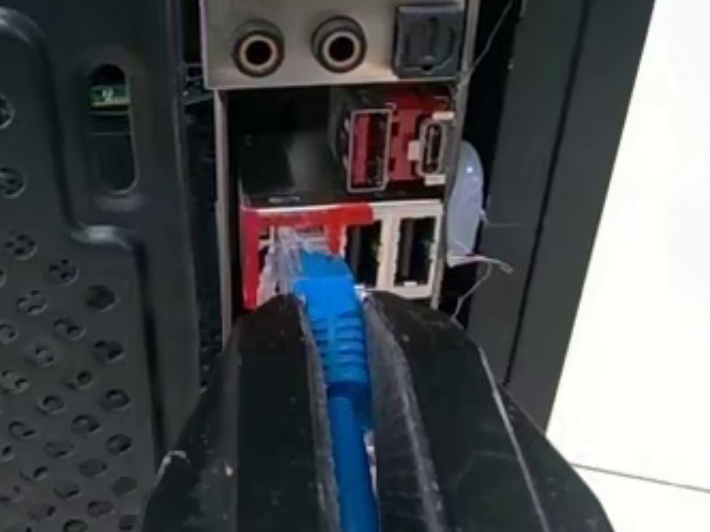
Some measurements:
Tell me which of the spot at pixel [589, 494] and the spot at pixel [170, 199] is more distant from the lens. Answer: spot at pixel [170, 199]
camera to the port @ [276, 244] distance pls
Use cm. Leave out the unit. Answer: 13.0
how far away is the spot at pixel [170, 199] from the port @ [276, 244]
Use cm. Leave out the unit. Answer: 1.8
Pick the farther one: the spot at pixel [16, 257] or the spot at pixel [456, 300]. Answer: spot at pixel [456, 300]
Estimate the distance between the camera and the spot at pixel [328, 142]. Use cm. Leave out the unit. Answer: 14.1
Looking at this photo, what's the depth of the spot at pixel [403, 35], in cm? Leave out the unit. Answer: 12.5
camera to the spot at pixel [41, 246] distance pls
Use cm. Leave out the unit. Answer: 12.7
